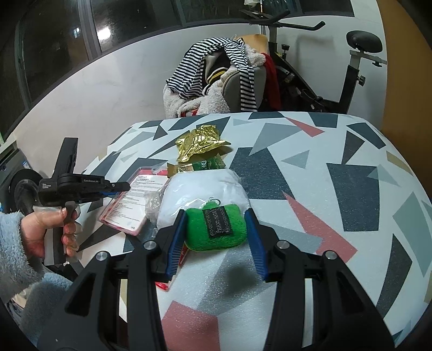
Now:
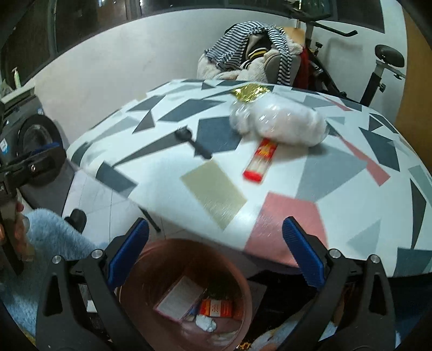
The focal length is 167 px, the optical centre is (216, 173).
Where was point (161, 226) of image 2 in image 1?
hidden
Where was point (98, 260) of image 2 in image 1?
on the gripper
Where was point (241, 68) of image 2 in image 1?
[203, 94]
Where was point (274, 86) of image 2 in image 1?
[230, 118]
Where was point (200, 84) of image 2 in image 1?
[155, 129]
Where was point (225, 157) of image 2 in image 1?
hidden
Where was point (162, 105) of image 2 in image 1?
[115, 168]
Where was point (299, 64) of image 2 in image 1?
[264, 76]
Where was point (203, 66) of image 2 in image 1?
[167, 98]
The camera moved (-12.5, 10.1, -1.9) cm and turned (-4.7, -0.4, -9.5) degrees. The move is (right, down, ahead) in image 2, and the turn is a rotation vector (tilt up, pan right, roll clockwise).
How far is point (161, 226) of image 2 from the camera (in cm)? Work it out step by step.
In image 1: hidden, so can't triangulate
Estimated depth: about 70.0 cm
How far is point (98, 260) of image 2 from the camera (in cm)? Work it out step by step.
In image 1: it moves with the camera, so can't triangulate
Estimated depth: about 5.7 cm
